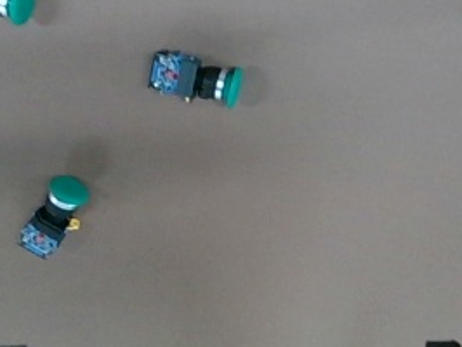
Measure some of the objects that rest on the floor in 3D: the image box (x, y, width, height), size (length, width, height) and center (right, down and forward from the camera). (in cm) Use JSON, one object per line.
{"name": "small toy robot", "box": [149, 50, 94, 58], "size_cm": [8.1, 3.8, 2.7], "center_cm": [-3.0, -8.7, 60.1]}
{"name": "small toy robot", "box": [19, 175, 71, 84], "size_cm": [8.1, 4.0, 3.1], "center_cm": [-16.5, 3.9, 66.0]}

